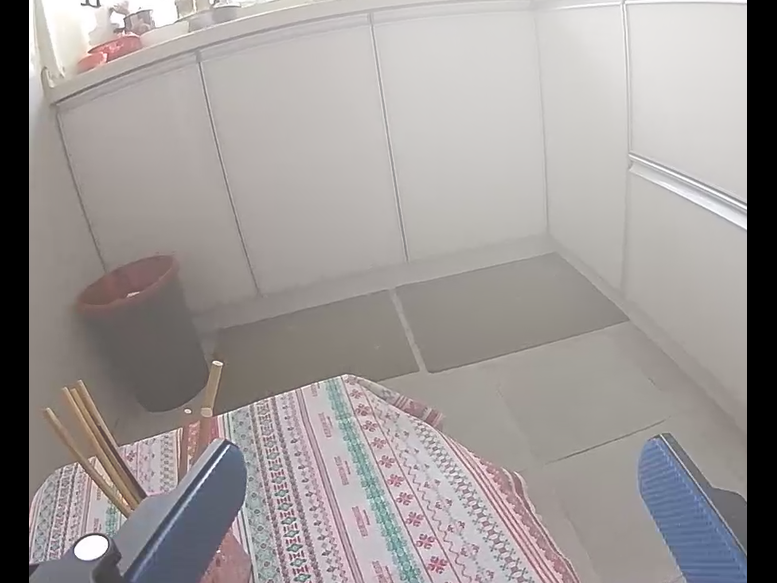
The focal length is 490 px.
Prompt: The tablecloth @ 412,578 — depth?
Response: 36.5 centimeters

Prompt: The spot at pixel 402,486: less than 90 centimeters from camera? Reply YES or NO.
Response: YES

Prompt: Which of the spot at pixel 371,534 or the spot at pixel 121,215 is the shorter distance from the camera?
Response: the spot at pixel 371,534

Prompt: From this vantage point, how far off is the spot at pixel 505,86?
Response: 111.0 centimeters

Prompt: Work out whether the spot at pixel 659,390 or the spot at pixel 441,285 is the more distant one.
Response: the spot at pixel 441,285

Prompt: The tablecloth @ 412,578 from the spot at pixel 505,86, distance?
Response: 109.1 centimeters

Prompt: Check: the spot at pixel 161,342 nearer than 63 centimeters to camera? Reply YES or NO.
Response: NO

